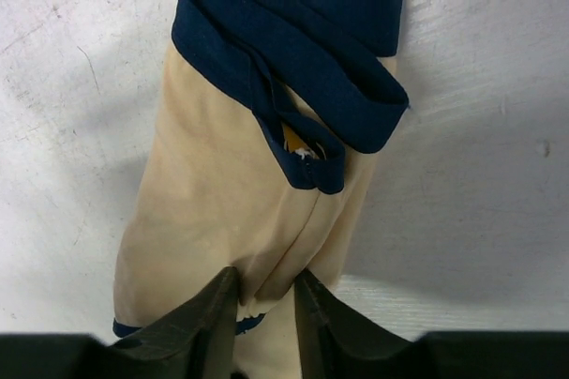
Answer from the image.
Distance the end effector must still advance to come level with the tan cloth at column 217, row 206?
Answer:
approximately 1.5 centimeters
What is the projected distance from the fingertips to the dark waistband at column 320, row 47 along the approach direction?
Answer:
approximately 1.8 centimeters
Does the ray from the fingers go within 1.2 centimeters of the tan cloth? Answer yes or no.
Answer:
no
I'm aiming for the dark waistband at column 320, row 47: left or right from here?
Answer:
right
